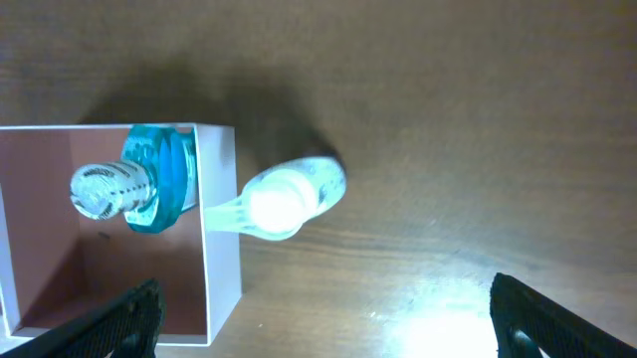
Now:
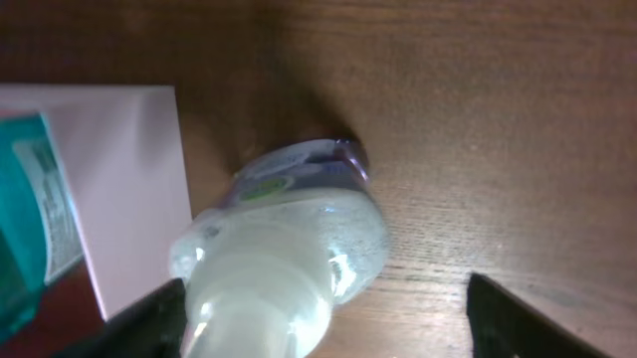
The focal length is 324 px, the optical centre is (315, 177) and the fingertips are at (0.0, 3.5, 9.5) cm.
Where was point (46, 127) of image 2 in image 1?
[195, 134]
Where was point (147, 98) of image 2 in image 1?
[224, 132]
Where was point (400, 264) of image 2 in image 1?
[371, 237]
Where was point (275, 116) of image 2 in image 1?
[290, 143]
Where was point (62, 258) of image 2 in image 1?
[189, 199]
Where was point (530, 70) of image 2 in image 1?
[431, 114]
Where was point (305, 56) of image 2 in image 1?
[306, 110]
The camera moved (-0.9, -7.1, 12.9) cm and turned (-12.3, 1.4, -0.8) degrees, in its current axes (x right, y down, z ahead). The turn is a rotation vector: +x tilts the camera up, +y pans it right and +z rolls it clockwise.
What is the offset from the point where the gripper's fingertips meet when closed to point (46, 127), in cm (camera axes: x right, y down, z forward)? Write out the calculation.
In image 1: (195, 134)
Lens distortion: small
With the camera's turn undone = (195, 134) rotated by (12.3, -1.4, 0.8) degrees = (180, 57)
Parallax in x = 180 - 46 = 134 px
Pixels from centre = 180 - 315 = -135 px
Depth = (focal length · move right - pixels from centre · move ahead) / parallax = (324 · (-0.9) - (-135) · 12.9) / 134 = (-291.6 - (-1741.5)) / 134 = 1449.9 / 134 = 10.8 cm
Right of the camera = (x - centre x) · depth / focal length = (46 - 315) · 10.8 / 324 = -9.0 cm
Down from the camera = (y - centre y) · depth / focal length = (127 - 177) · 10.8 / 324 = -1.7 cm
Offset = (right, down, depth) - fingertips = (-9.0, -1.7, 10.8) - (0.0, 3.5, 9.5) = (-9.0, -5.2, 1.3) cm
Would the fingertips close on that exact spot? no
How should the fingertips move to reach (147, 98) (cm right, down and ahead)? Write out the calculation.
In image 1: (224, 132)
Lens distortion: small
With the camera's turn undone = (224, 132) rotated by (12.3, -1.4, 0.8) degrees = (211, 56)
Parallax in x = 211 - 147 = 64 px
Pixels from centre = 211 - 315 = -104 px
Depth = (focal length · move right - pixels from centre · move ahead) / parallax = (324 · (-0.9) - (-104) · 12.9) / 64 = (-291.6 - (-1341.6)) / 64 = 1050 / 64 = 16.4 cm
Right of the camera = (x - centre x) · depth / focal length = (147 - 315) · 16.4 / 324 = -8.5 cm
Down from the camera = (y - centre y) · depth / focal length = (98 - 177) · 16.4 / 324 = -4.0 cm
Offset = (right, down, depth) - fingertips = (-8.5, -4.0, 16.4) - (0.0, 3.5, 9.5) = (-8.5, -7.5, 6.9) cm
Would the fingertips close on that exact spot? no
